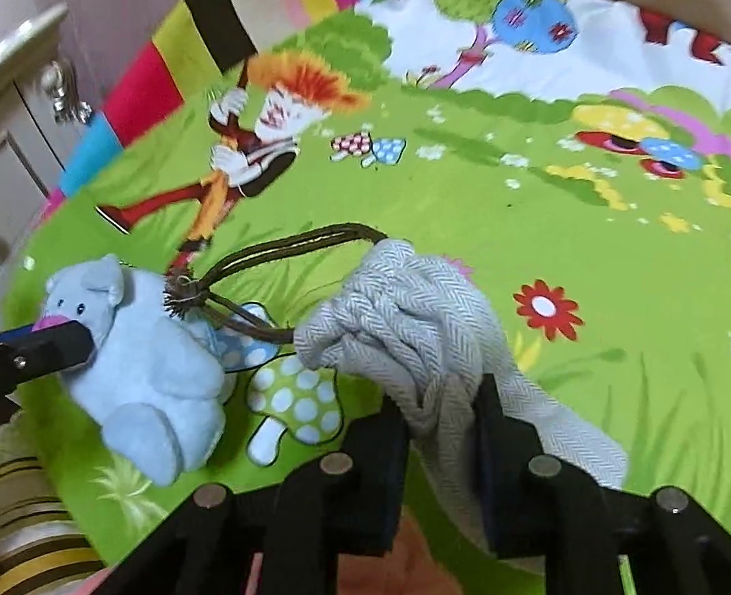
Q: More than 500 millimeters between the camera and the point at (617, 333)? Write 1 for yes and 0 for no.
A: 0
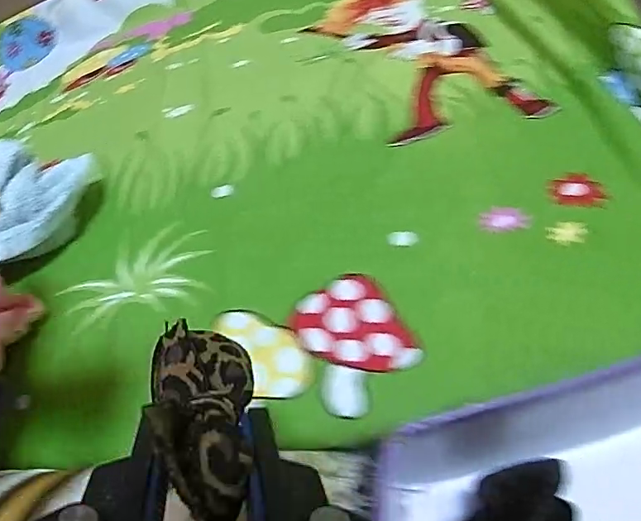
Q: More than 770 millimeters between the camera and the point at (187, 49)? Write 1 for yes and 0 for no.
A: 0
